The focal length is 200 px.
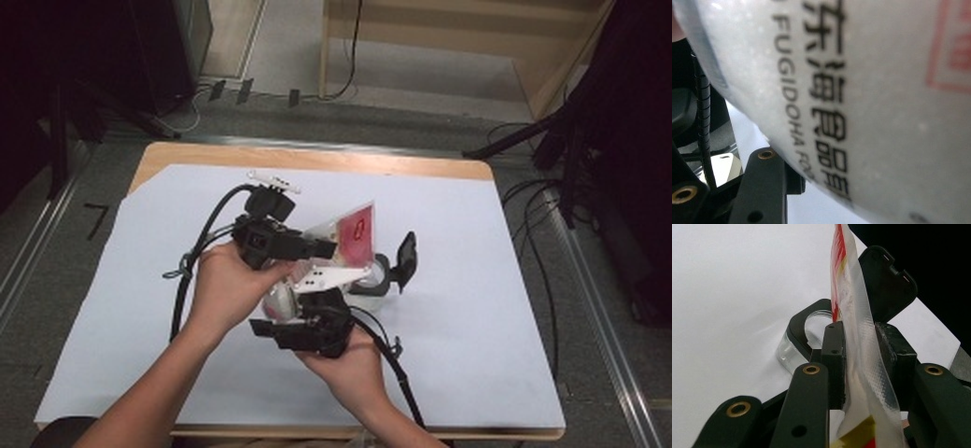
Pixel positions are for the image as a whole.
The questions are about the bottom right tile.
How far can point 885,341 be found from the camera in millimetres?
92

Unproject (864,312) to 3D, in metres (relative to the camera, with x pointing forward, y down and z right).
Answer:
(0.097, -0.011, 0.021)

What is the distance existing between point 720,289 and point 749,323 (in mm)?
62

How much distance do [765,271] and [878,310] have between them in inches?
7.94

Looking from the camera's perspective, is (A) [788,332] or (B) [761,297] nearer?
(A) [788,332]

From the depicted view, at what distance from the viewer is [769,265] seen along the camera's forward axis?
0.340 meters

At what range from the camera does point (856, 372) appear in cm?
8.5

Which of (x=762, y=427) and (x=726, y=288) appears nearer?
(x=762, y=427)

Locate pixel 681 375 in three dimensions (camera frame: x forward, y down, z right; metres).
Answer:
(0.233, 0.043, -0.151)

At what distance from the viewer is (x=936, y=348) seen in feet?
1.312

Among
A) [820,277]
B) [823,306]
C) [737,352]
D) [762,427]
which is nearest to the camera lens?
[762,427]

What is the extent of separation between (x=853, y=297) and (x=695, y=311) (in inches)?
9.39

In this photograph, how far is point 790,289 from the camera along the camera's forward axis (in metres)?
0.334

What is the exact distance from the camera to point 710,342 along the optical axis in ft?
0.846

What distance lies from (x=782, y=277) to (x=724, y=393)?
0.640ft

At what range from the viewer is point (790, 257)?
36.3 centimetres

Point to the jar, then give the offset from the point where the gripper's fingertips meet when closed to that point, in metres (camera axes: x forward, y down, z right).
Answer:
[795,340], offset (0.099, 0.002, -0.045)

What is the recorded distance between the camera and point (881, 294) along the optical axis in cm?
21.1
